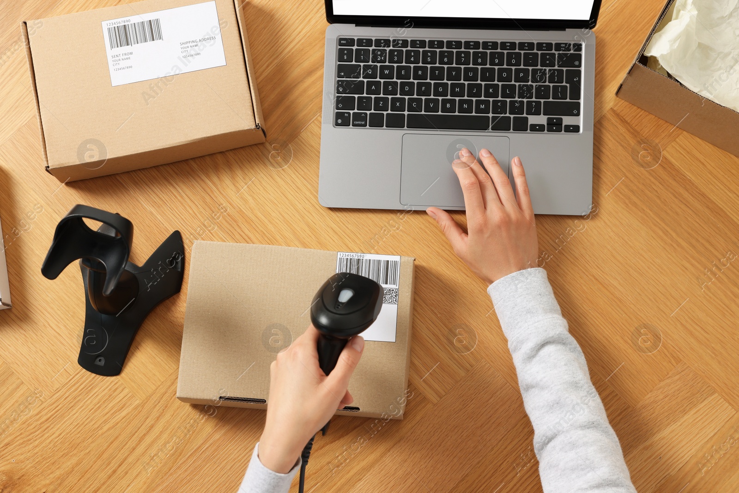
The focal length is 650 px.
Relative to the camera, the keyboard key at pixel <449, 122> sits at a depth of 724mm.
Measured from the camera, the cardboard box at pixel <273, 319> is 694mm away.
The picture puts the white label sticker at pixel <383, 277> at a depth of 700mm.
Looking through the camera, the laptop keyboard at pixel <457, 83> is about 729mm away.
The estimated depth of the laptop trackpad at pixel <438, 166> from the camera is 723mm.
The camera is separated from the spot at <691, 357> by 701mm.
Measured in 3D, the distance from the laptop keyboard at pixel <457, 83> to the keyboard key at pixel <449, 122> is 46mm.
